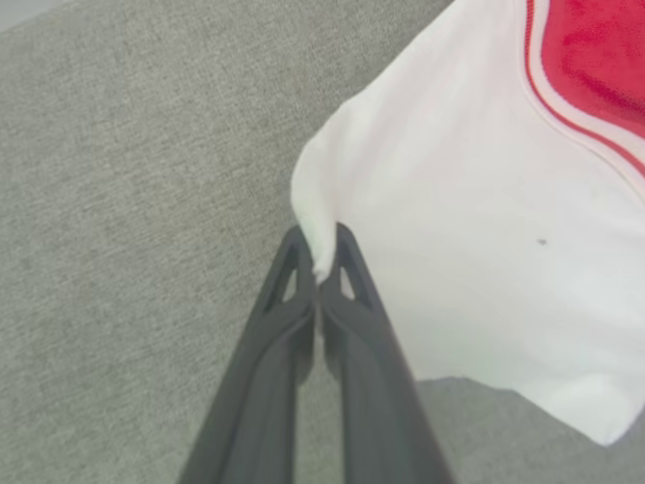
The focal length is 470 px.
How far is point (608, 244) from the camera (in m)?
0.154
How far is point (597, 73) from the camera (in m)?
0.169
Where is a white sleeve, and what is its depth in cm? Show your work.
Location: (521, 261)
Endpoints: (389, 66), (584, 433)
Apparent span = √((584 − 389)² + (433 − 66)²) = 416 px
True span ≈ 13.7 cm
Depth = focal length × true span / apparent span = 470 × 13.7 / 416 = 15.5 cm
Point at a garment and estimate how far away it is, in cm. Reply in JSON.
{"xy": [633, 174], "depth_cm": 15.9}
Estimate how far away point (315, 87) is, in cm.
17.8
